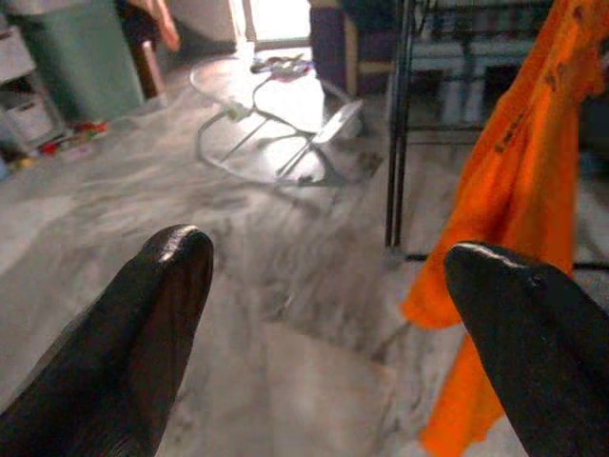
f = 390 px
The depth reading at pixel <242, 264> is 42.0 inches.
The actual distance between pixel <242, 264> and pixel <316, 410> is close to 17.7 inches.
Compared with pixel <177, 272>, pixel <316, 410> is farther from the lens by 26.9 inches.
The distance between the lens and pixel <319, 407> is 30.0 inches.
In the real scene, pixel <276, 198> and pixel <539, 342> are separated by 48.5 inches, point to point.
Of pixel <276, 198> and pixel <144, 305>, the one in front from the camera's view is pixel <144, 305>.
